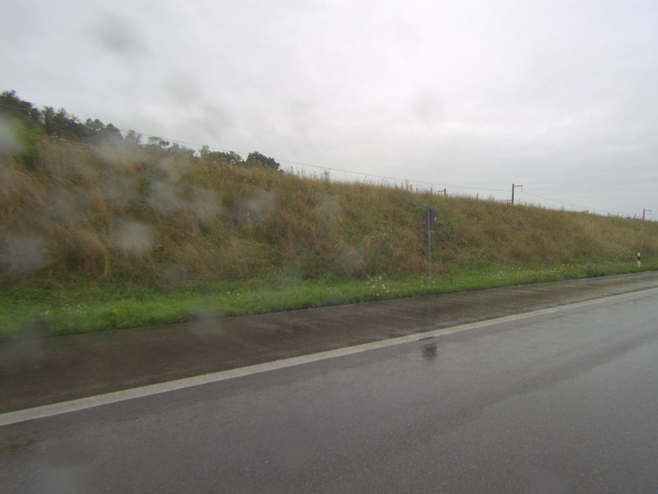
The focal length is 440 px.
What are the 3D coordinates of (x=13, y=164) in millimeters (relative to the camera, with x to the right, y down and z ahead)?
(-8635, -2186, 12363)

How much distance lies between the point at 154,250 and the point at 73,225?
6.58 feet

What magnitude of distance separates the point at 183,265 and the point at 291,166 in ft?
31.5

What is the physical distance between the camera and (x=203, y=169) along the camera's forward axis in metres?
17.0

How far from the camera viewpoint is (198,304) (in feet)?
30.3

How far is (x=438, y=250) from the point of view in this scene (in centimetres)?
1989

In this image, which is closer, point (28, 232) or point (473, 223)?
point (28, 232)

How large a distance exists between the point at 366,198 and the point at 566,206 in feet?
78.5

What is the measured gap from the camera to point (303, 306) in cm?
1006

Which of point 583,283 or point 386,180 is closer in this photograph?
point 583,283

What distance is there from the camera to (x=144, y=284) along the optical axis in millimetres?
11048

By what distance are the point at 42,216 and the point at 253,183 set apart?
8.15 meters

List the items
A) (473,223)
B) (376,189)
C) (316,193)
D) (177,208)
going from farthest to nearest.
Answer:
(473,223), (376,189), (316,193), (177,208)

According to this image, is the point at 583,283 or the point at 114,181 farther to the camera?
the point at 583,283

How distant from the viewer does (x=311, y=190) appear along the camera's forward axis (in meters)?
18.9

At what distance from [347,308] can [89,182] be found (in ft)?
27.5

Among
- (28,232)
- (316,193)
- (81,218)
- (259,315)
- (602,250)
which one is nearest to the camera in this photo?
(259,315)

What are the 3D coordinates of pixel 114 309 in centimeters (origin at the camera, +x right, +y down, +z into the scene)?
(-379, 107, 795)

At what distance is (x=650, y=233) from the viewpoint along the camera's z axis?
139ft

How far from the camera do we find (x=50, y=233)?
10670mm

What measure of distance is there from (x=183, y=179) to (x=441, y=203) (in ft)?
49.2

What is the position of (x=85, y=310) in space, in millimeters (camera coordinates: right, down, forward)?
(-4252, 1069, 7860)

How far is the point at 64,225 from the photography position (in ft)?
36.9
